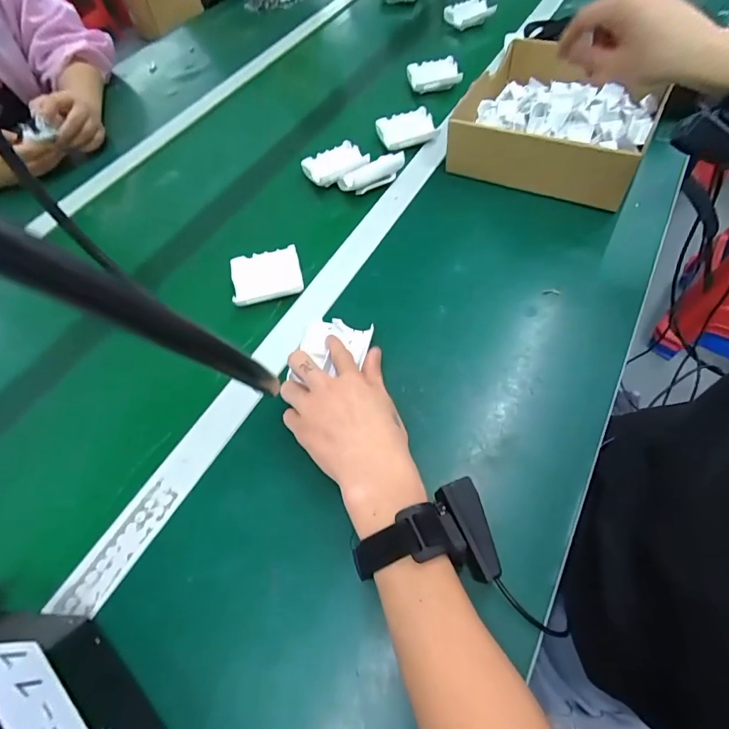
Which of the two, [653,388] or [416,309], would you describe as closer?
[416,309]

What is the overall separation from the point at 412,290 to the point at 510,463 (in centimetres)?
21.6

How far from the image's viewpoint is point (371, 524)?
0.29 meters

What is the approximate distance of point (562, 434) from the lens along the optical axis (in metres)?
0.40

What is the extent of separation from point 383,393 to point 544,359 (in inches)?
6.95

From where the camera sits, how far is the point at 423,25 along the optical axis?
0.89 metres

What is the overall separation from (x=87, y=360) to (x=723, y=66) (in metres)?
0.69

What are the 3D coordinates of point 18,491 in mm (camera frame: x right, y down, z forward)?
(-325, 119, 397)

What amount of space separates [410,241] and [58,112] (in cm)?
58.0

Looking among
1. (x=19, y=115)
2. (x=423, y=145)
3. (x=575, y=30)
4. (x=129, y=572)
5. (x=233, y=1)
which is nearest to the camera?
(x=129, y=572)

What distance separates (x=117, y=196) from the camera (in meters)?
0.64

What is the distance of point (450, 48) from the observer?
840 millimetres

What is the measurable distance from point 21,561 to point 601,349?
0.56 meters

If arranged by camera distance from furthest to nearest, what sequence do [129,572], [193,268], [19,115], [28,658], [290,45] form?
[290,45] → [19,115] → [193,268] → [129,572] → [28,658]

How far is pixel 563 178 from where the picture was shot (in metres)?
0.51

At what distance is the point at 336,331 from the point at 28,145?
22.43 inches

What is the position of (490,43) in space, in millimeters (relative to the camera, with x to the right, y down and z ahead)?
(251, -641, 842)

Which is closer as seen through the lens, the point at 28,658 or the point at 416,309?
the point at 28,658

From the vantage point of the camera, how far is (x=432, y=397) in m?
0.41

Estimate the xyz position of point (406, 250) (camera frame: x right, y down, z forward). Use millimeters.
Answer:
(52, -140, 515)

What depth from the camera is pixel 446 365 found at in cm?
42.8

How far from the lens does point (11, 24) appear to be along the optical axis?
0.71m
